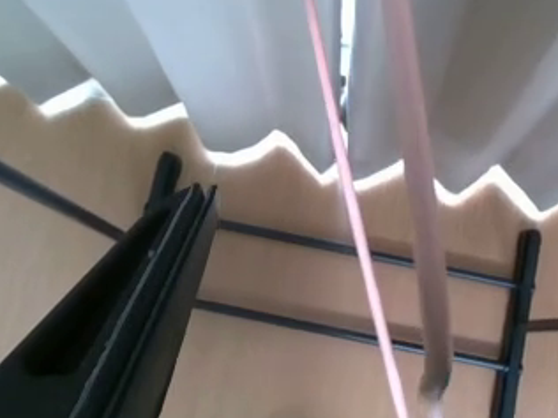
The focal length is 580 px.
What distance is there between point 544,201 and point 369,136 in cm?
41.1

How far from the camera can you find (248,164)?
1.27 metres

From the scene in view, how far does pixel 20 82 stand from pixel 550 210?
1.11 metres

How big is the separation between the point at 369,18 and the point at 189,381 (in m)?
0.81

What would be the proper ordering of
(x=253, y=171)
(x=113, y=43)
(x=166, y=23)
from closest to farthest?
(x=166, y=23)
(x=113, y=43)
(x=253, y=171)

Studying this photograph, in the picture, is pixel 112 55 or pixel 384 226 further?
pixel 384 226

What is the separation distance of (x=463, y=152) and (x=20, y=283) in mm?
903

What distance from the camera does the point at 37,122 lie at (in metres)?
1.33

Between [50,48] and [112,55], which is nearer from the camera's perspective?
[112,55]

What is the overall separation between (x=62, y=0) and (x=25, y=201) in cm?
58.5

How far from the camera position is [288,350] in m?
1.16

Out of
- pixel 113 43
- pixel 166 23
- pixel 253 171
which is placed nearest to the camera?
pixel 166 23

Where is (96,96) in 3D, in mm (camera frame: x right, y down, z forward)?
(-380, -241, 1331)

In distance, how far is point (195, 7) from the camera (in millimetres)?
764

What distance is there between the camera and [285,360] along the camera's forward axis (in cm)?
115.5

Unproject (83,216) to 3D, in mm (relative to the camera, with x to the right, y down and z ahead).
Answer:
(-276, 11, 904)

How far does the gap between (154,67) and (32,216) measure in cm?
45.0

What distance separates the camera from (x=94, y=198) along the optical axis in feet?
4.18

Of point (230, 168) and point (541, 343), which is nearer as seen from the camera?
point (541, 343)

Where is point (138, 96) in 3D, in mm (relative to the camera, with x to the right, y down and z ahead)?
(-263, -218, 1188)

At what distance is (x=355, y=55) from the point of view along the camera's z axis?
0.72 meters

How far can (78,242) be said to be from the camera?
4.133 ft

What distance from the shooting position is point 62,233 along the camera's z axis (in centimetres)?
126.7
